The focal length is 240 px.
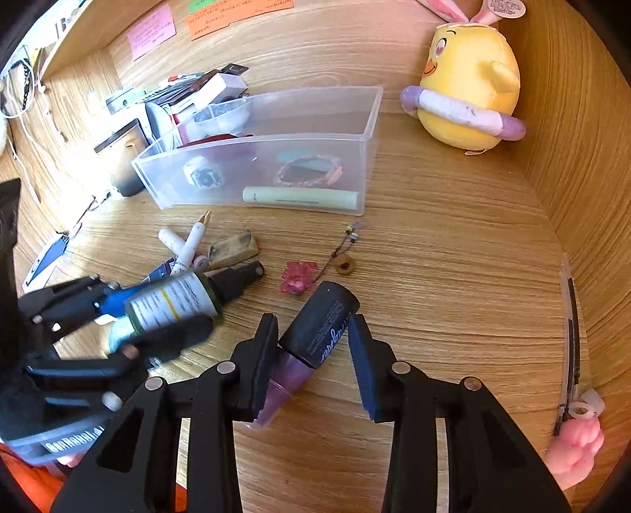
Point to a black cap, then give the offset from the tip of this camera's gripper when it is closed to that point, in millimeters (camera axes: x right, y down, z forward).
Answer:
[316, 332], offset (1, -3, -17)

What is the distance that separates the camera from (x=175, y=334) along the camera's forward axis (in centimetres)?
10.2

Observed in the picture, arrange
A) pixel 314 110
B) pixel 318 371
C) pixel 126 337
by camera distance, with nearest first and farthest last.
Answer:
pixel 126 337 < pixel 318 371 < pixel 314 110

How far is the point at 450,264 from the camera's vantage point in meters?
0.153

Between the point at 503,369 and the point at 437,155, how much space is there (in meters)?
0.239

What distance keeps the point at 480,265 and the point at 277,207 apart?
178 millimetres

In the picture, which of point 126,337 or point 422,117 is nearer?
point 126,337

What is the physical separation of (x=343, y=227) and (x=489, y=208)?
143 millimetres

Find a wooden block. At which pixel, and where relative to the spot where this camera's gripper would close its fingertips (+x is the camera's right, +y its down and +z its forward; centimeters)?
(233, 249), offset (-6.1, -4.6, 5.3)

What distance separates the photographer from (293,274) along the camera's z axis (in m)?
0.168

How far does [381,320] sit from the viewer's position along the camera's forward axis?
0.139 m

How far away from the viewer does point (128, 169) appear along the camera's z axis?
28.3 centimetres

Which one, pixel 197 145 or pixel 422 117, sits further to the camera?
pixel 422 117

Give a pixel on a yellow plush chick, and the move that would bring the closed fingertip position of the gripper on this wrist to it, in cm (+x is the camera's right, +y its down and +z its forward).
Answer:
[469,87], offset (15.6, -20.9, 2.6)

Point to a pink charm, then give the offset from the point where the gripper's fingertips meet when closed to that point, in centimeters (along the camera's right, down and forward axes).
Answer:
(298,276), offset (-1.0, -2.6, 3.6)

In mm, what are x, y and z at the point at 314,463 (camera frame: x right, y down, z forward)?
(2, 103, 93)

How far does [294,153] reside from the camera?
161 millimetres

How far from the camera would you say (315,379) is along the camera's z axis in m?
0.123

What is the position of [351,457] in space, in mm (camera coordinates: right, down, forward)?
(21, 99, 93)

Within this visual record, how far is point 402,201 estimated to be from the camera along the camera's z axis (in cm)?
20.0

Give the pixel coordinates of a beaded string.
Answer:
(347, 245)

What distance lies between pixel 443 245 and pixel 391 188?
0.258ft
